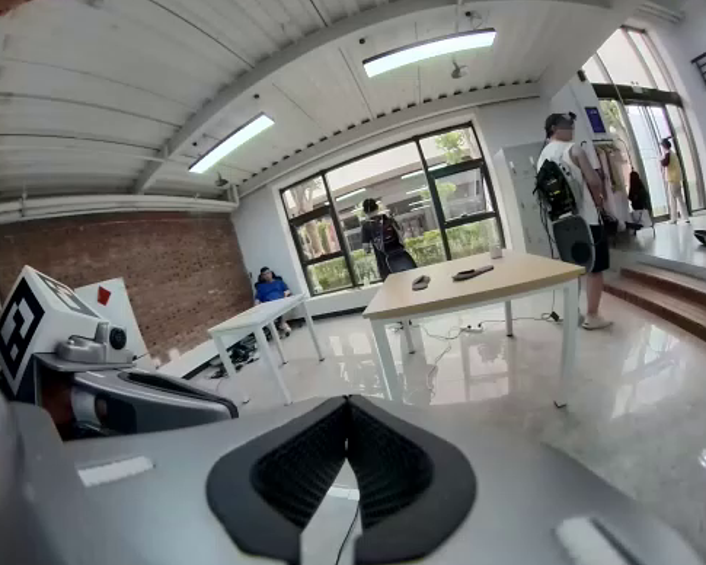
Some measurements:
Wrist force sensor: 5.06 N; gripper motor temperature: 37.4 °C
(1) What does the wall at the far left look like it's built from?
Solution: Reddish-brown brick
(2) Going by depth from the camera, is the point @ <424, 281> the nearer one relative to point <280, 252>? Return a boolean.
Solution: True
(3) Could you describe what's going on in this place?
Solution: This is a bright indoor room with a shiny floor, a couple of simple tables and big windows showing greenery outside. A few people are around: someone in blue sits near the corner, another is by the window, and one with a backpack stands to the right near some steps. Part of a grey gripper fills the bottom of the view, with a black-and-white marker on a device at the left.
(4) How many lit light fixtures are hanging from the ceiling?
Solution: Two
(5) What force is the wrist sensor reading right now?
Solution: The wrist force sensor reads 5.06 N.
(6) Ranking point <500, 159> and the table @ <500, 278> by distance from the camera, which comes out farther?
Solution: point <500, 159>
